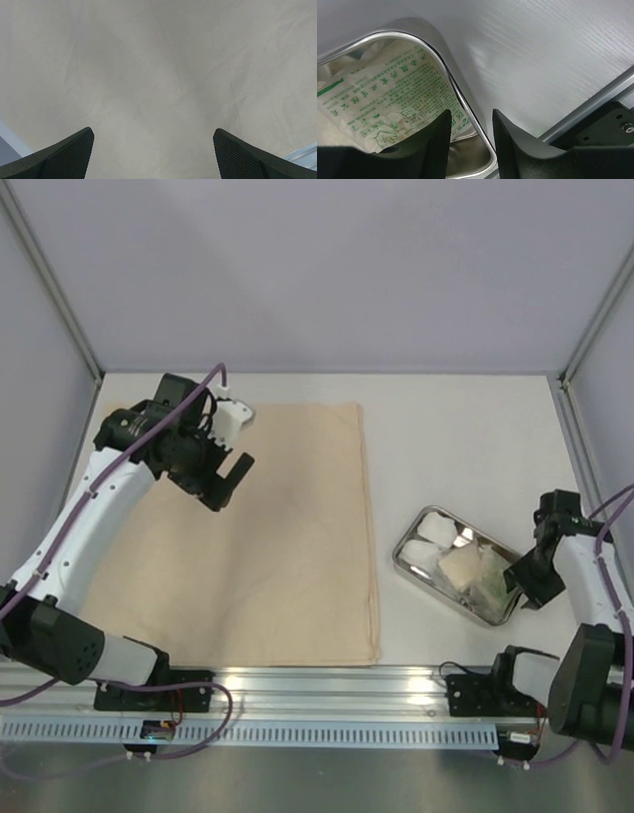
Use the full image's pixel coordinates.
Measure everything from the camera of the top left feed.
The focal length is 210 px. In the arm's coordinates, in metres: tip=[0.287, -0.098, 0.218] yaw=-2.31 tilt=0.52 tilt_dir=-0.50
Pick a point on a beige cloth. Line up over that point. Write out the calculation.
Beige cloth: at (151, 51)
Going straight down, the gripper lands at: (171, 71)
Error right in the image ~ -0.032 m
Error up in the image ~ 0.029 m
Image right, in the arm's axes = (cos(yaw), sin(yaw)) = (cos(-2.31), sin(-2.31)) = (-0.674, -0.739)
Image up, in the arm's axes = (-sin(yaw), cos(yaw)) = (0.739, -0.674)
Move = error right * image right + error up * image up = -0.032 * (-0.674, -0.739) + 0.029 * (0.739, -0.674) = (0.043, 0.004) m
New position = tip + move = (0.287, -0.098) + (0.043, 0.004) = (0.330, -0.094) m
Length of the move = sqrt(0.043**2 + 0.004**2) = 0.043 m
Lined up to begin with (within 0.02 m)? 0.043 >= 0.02, so no
